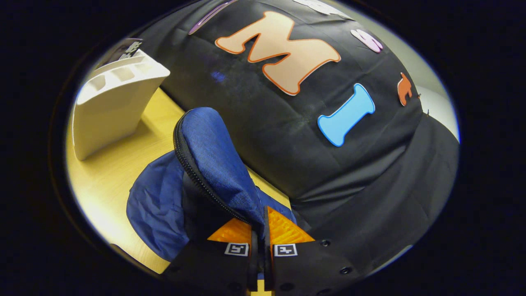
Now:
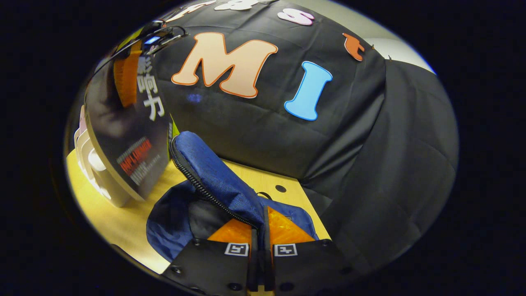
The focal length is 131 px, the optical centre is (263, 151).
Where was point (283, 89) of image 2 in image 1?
[325, 102]
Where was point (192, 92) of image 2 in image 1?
[229, 62]
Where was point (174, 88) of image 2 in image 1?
[211, 50]
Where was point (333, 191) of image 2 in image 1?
[316, 220]
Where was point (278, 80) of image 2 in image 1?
[326, 90]
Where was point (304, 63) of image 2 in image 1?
[356, 85]
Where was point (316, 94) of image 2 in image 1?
[352, 121]
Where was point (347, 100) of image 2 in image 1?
[375, 138]
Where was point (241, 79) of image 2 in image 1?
[289, 71]
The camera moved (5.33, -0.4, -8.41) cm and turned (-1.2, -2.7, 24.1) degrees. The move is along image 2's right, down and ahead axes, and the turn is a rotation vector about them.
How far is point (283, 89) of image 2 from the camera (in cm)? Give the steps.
Same point in image 1: (325, 102)
Lens distortion: too large to triangulate
Depth by eye ≈ 45.3 cm
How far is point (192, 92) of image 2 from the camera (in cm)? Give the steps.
Same point in image 1: (229, 62)
Lens distortion: too large to triangulate
Depth by eye ≈ 41.5 cm
